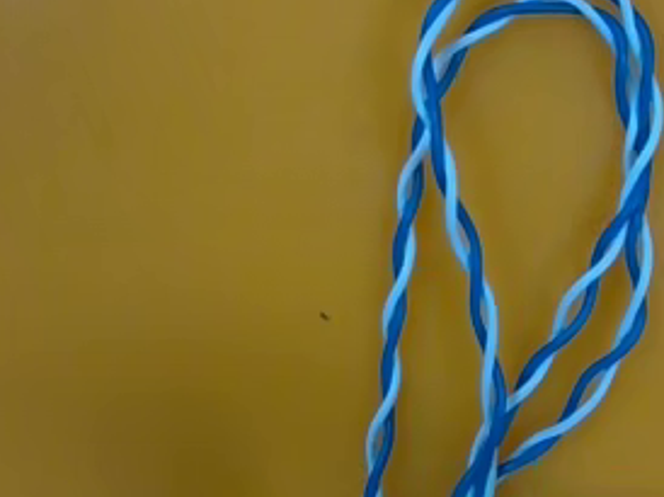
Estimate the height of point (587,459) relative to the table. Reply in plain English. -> It's 0.0 centimeters up.
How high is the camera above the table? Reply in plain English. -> The camera is at 10.5 centimeters.
